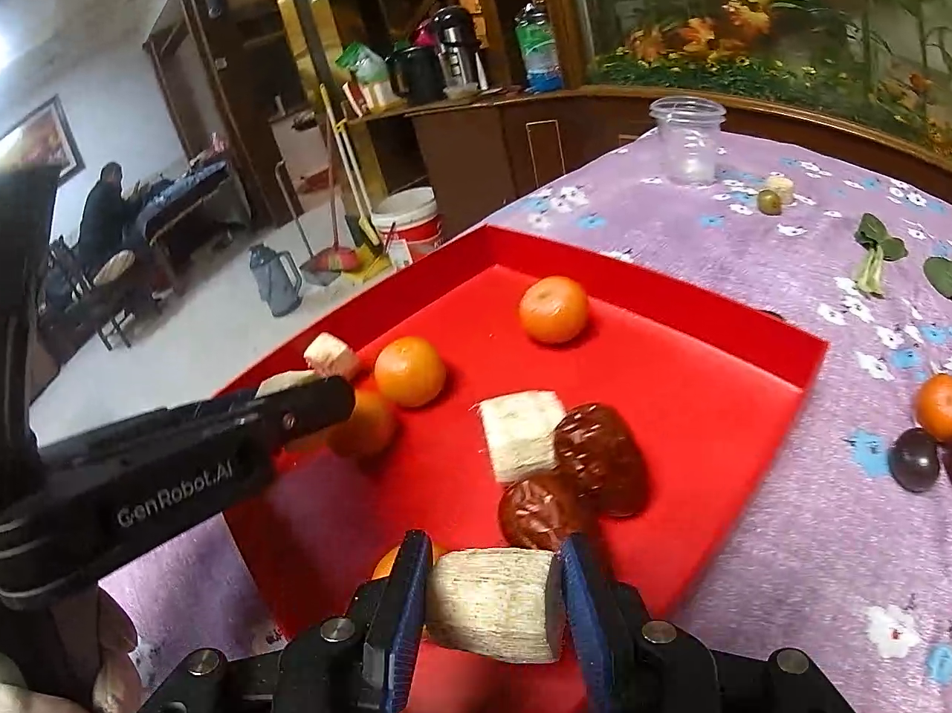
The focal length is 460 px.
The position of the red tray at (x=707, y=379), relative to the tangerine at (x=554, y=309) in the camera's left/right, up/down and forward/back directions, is 7.4 cm right, 3.7 cm down and 1.9 cm back.
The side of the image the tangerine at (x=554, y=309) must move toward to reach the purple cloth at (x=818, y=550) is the right.
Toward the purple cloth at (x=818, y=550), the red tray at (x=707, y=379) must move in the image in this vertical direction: down.
